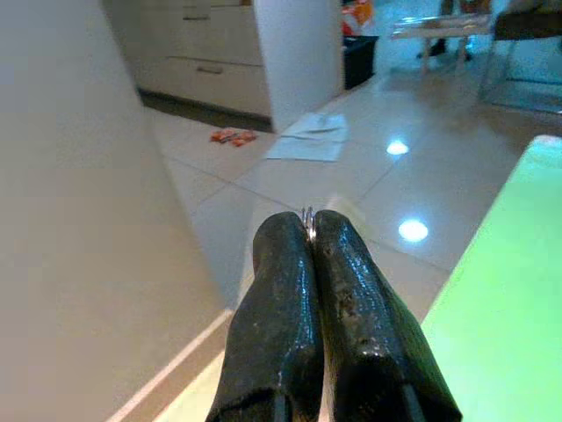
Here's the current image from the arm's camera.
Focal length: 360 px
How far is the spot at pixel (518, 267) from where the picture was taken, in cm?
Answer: 31.3 centimetres
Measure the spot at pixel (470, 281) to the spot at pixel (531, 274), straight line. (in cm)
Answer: 5.2 centimetres
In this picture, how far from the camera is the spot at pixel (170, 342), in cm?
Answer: 78.7 centimetres
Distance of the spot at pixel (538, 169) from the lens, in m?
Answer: 0.423 metres
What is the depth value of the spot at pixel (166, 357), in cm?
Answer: 79.2 centimetres
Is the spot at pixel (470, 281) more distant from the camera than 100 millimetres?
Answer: yes
